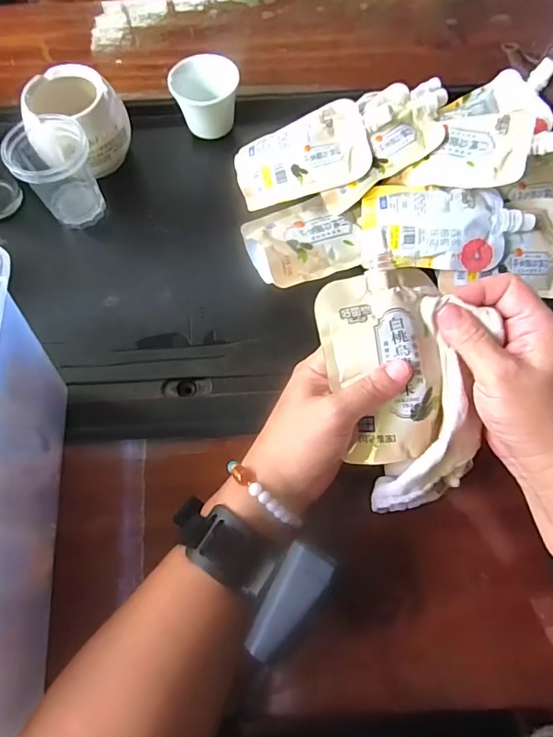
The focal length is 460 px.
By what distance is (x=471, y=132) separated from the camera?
1.425 feet

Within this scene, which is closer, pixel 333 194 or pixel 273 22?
pixel 333 194

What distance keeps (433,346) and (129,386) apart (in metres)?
0.253

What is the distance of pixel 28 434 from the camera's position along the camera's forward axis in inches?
12.20

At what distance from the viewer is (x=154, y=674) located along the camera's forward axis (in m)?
0.250

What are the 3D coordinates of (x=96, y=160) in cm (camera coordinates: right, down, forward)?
(-18.0, -20.9, 46.3)

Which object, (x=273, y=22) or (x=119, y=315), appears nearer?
(x=119, y=315)

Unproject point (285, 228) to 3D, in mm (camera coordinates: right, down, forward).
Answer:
(9, -132, 437)

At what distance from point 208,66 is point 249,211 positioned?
16.1 cm

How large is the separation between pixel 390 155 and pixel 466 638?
0.407m

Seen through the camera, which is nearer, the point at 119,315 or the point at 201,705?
the point at 201,705

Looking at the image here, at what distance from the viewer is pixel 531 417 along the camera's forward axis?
26.9cm

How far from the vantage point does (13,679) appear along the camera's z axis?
0.272 m

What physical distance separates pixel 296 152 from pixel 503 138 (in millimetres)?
190

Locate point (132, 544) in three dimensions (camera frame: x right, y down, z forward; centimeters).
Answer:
(-14.6, 18.0, 47.1)

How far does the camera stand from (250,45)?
0.555 meters

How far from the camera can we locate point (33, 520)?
1.014ft

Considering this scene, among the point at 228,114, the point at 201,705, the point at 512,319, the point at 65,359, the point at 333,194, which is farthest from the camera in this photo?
the point at 228,114

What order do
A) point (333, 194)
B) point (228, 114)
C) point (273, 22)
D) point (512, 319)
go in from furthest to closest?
point (273, 22)
point (228, 114)
point (333, 194)
point (512, 319)

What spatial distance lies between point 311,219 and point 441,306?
19.5cm

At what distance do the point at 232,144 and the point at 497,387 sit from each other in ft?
1.298

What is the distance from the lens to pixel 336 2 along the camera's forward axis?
0.589 m

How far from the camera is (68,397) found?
15.13 inches
